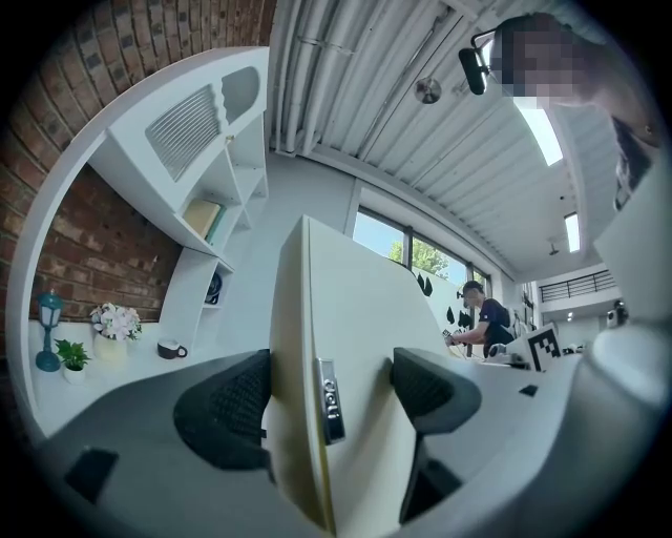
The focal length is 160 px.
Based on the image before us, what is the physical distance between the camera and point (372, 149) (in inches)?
61.74

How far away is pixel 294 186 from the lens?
4.797 ft

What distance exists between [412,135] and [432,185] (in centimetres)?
75.1

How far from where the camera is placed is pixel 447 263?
2360mm

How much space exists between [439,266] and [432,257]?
19.5cm

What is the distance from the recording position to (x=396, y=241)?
2.113m

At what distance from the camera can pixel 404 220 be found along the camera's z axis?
2.086m

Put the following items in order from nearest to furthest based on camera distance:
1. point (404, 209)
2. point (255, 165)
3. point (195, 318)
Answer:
point (195, 318) < point (255, 165) < point (404, 209)

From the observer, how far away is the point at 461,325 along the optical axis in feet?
6.890

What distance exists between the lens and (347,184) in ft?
5.537

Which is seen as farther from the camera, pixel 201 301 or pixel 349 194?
pixel 349 194

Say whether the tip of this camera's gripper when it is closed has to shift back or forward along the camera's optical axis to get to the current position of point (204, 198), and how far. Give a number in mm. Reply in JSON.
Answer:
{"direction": "forward", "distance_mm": 583}

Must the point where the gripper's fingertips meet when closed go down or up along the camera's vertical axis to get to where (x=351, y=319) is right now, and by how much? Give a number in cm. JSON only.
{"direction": "up", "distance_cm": 2.4}

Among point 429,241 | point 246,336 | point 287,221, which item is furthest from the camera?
point 429,241

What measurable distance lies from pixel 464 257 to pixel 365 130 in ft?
8.735

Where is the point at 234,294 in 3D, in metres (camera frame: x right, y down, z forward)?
(-0.756, 0.188, 1.065)

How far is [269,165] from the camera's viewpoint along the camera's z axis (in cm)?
143.5

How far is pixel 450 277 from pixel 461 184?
1.460 m

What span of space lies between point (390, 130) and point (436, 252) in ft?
6.191

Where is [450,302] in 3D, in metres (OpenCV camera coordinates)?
(1.800, 0.508, 2.140)

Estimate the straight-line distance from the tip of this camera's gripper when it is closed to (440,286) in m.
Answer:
2.579

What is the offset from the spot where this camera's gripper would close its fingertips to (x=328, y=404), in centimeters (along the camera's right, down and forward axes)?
(-1.1, 0.3, -5.5)

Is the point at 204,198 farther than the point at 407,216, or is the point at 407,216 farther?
the point at 407,216

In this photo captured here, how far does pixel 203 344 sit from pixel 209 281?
47.7 centimetres

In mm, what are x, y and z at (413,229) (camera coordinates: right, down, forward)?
(1160, -601, 2204)

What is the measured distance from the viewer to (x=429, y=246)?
2302mm
